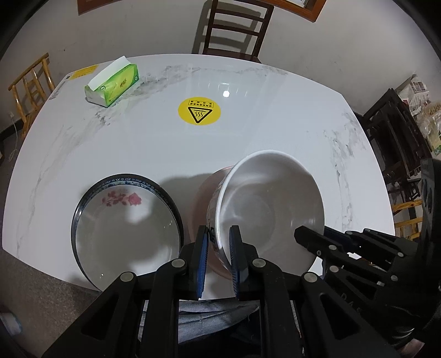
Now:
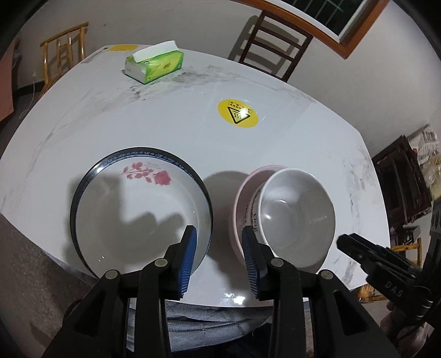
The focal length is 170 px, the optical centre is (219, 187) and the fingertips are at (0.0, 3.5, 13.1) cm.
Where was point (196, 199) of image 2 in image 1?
[164, 213]
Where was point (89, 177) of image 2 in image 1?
[77, 213]
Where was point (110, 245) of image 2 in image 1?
[108, 264]
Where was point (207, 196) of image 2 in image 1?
[173, 208]
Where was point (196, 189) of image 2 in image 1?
[162, 204]
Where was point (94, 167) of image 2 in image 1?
[79, 204]
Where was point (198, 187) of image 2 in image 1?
[163, 201]
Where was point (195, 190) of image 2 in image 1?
[161, 205]
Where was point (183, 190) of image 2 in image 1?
[153, 206]
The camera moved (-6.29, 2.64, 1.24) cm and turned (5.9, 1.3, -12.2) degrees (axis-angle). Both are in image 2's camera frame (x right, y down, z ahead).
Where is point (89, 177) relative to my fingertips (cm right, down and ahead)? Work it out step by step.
Same point in image 1: (77, 213)
Lens distortion: too large to triangulate
Depth: about 17.7 cm
Right of the camera: about -17.4 cm
Down from the camera: about -1.4 cm
Offset = (right, down, depth) - fingertips = (-17.4, -1.4, 17.7) - (0.0, 3.5, 13.1) = (-17.4, -4.9, 4.6) cm
Is that point where the fingertips would close? no
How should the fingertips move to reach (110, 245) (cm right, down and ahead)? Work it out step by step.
Same point in image 1: (108, 264)
Lens distortion: too large to triangulate
Depth: about 17.5 cm
Right of the camera: about -13.9 cm
Down from the camera: about 7.5 cm
Offset = (right, down, depth) - fingertips = (-13.9, 7.5, 17.5) - (0.0, 3.5, 13.1) = (-13.9, 4.0, 4.4) cm
Is that point where the fingertips would close? no
